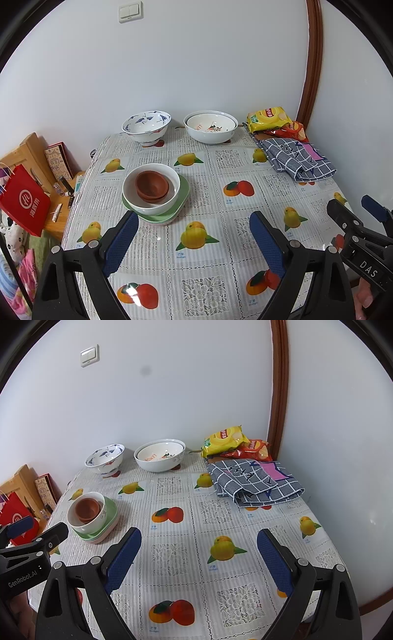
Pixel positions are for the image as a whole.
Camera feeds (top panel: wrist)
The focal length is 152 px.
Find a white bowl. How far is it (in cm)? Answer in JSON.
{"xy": [141, 207], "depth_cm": 26.0}
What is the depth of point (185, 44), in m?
0.407
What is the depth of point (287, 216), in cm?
31.5
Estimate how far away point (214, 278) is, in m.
0.227
